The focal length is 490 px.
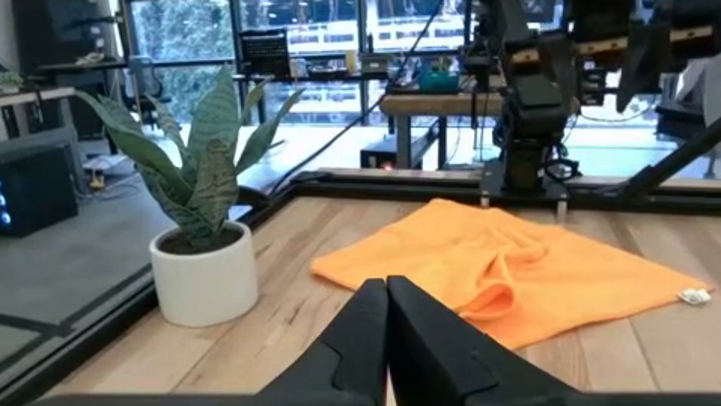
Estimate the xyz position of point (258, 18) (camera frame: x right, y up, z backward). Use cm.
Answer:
(-89.7, 160.4, -422.9)

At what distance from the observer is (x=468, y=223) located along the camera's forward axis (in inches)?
25.68

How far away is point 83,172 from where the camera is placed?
3669 mm

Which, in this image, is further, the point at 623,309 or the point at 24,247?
the point at 24,247

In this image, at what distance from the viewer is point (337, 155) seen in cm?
323.4

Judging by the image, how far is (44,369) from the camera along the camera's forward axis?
14.76 inches

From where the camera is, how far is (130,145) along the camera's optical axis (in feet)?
1.30

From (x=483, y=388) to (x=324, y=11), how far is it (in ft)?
14.27

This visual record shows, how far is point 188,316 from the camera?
17.81 inches

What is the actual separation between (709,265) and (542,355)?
0.28 m

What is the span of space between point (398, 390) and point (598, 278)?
1.587ft

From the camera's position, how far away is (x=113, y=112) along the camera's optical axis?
397mm

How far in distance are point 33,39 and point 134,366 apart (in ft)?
14.95

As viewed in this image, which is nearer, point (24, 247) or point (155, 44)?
point (24, 247)

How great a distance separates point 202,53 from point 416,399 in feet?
15.70

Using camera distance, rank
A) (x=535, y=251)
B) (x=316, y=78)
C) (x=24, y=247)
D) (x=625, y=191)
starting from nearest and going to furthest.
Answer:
(x=535, y=251)
(x=625, y=191)
(x=24, y=247)
(x=316, y=78)

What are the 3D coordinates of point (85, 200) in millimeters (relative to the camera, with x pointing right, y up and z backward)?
(-2137, 18, -3659)

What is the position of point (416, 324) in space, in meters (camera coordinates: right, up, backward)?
(0.009, -0.020, -0.081)

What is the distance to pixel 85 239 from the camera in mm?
2918

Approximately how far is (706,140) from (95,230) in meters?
3.23

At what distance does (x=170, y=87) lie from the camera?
179.19 inches

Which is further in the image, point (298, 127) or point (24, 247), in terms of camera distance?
point (298, 127)

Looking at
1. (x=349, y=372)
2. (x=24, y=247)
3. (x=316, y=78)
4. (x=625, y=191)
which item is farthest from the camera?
(x=316, y=78)
